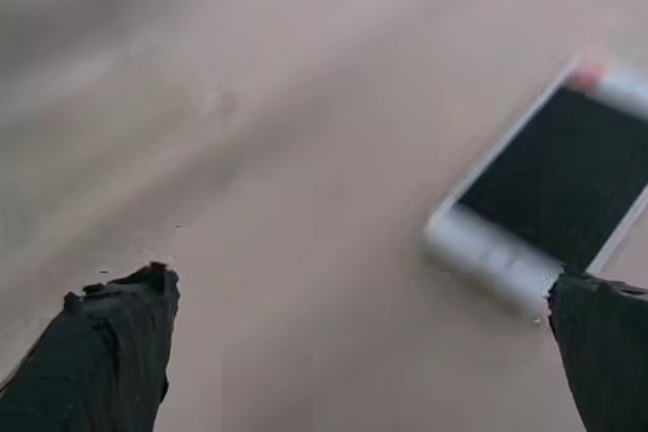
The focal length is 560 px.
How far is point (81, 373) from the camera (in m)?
0.064
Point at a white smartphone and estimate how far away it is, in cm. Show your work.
Location: (526, 192)
Endpoints: (512, 129), (627, 228)
Span in the image = sqrt((627 - 512)**2 + (228 - 129)**2) = 152 px
Physical span ~ 5.6 cm
Depth = focal length * physical span / span in the image = 560 * 5.6 / 152 = 20.6 cm
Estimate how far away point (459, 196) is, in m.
0.200
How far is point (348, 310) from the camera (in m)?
0.179
